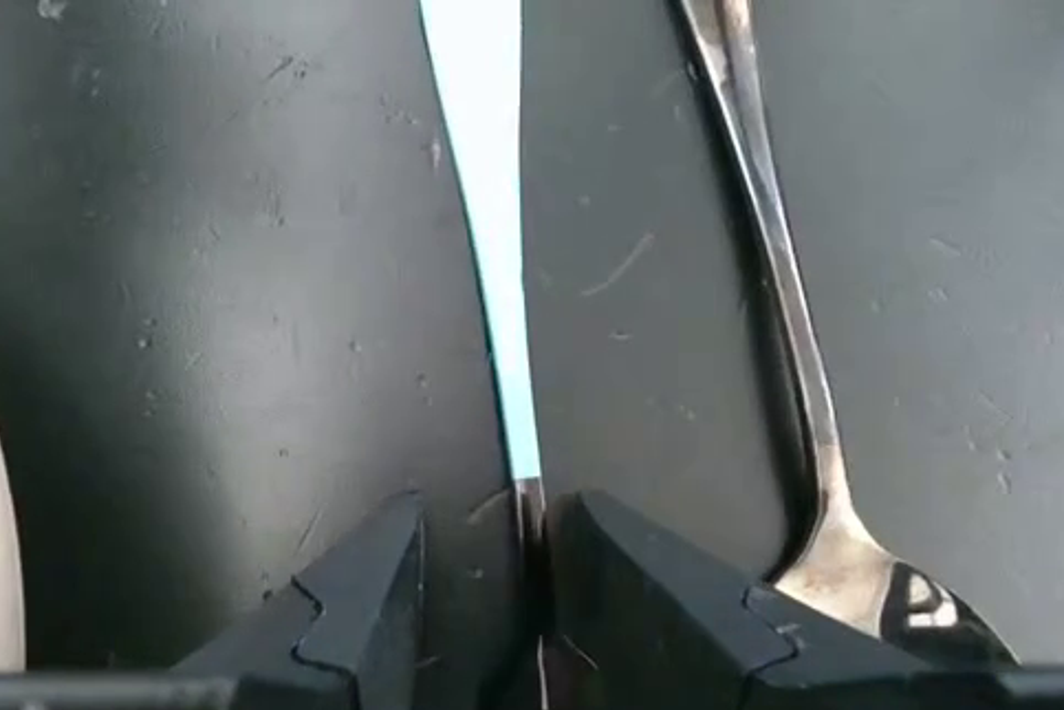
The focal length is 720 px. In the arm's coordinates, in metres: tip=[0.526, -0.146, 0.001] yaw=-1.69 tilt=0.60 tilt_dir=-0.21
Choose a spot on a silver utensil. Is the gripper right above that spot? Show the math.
Silver utensil: pixel (844, 574)
Going straight down, the gripper lands at: (503, 528)
Gap right in the image ≈ 0.049 m
Gap up in the image ≈ -0.007 m
Image right, in the arm's axes = (cos(yaw), sin(yaw)) = (cos(-1.69), sin(-1.69)) = (-0.119, -0.993)
Image up, in the arm's axes = (-sin(yaw), cos(yaw)) = (0.993, -0.119)
Move = gap right * image right + gap up * image up = 0.049 * (-0.119, -0.993) + (-0.007) * (0.993, -0.119) = (-0.013, -0.048) m
New position = tip + move = (0.526, -0.146) + (-0.013, -0.048) = (0.513, -0.194) m
Length of the move = sqrt((-0.013)^2 + (-0.048)^2) = 0.050 m
Lined up (within 0.02 m)? 0.050 >= 0.02, so no
